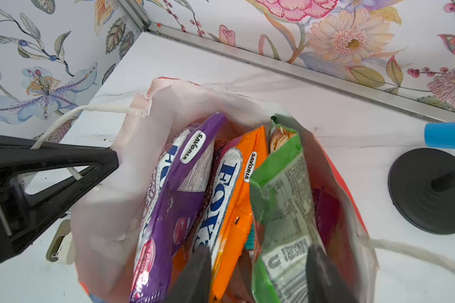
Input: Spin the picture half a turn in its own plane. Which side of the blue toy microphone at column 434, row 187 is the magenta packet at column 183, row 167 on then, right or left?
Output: right
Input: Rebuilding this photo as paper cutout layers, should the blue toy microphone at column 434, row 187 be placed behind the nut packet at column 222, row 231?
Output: yes
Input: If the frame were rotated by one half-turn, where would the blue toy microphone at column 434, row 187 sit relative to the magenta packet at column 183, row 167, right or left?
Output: left
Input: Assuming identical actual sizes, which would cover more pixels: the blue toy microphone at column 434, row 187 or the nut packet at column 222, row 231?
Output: the nut packet
